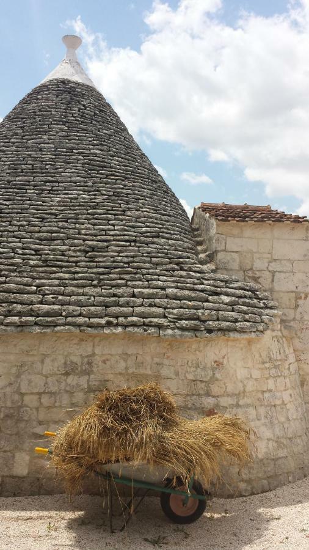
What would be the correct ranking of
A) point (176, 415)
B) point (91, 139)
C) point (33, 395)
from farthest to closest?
point (91, 139) → point (33, 395) → point (176, 415)

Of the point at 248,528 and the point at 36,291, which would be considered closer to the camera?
the point at 248,528

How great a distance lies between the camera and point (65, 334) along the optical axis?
17.7 ft

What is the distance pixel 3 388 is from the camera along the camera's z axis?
5293mm

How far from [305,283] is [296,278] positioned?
0.60ft

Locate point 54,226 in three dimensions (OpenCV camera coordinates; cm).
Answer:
(-162, -78, 671)

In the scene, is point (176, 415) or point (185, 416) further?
point (185, 416)

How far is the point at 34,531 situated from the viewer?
4230 millimetres

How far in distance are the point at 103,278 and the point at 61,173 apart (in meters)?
2.77

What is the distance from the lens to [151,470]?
13.6ft

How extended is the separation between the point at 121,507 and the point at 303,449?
2.87 m

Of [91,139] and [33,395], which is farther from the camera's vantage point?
[91,139]

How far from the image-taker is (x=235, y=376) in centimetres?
569

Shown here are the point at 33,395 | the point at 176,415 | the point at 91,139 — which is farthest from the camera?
the point at 91,139

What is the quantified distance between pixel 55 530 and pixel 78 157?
6117 millimetres

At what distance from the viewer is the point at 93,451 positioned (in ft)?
13.2

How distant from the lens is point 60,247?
6.40m

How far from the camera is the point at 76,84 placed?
32.1 ft

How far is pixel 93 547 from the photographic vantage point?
397cm

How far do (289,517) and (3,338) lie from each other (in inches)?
161

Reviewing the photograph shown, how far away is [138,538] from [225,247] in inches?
183

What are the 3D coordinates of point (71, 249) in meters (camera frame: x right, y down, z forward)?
(-1.28, -0.40, 6.38)

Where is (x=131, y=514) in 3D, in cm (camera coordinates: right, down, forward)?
(-24, 254, 440)
